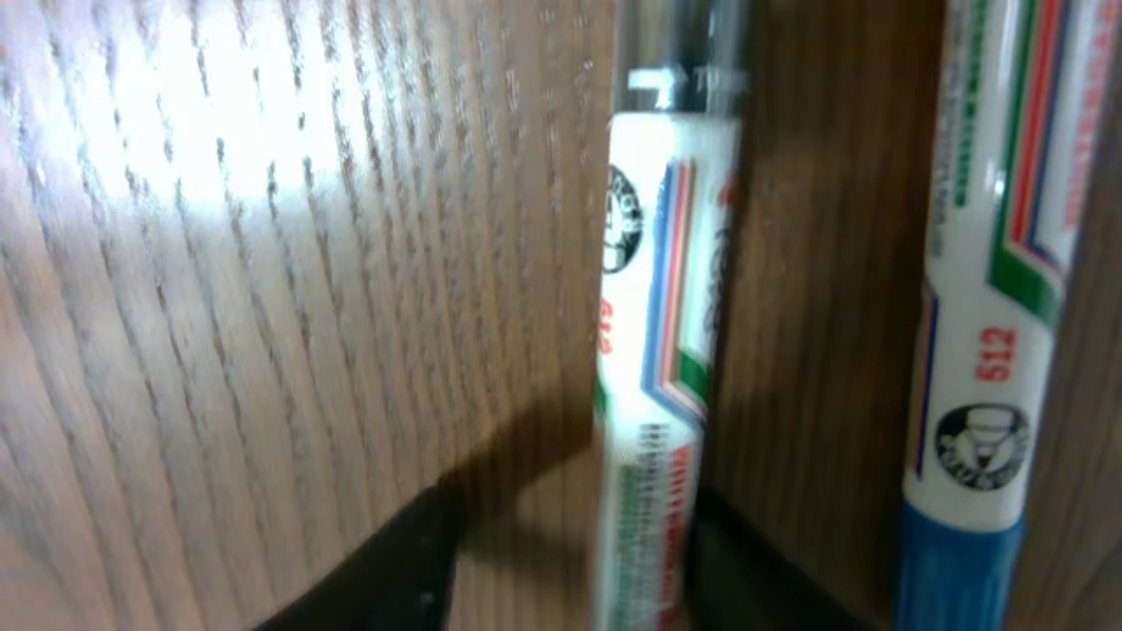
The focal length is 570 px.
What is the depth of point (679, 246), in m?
0.06
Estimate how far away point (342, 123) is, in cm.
7.6
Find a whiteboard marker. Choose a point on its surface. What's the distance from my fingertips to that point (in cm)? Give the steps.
Where the fingertips would meet: pixel (559, 518), depth ≈ 9.5 cm
Whiteboard marker: pixel (679, 35), depth ≈ 5.7 cm
Forward = object depth − fingertip depth = 5.7 − 9.5 = -3.8 cm
Right of the fingertips ≈ 1.2 cm
Down from the fingertips ≈ -6.2 cm
Total distance = √(forward² + right² + down²) = √((-3.8)² + 1.2² + (-6.2)²) = 7.4 cm
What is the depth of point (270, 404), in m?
0.09
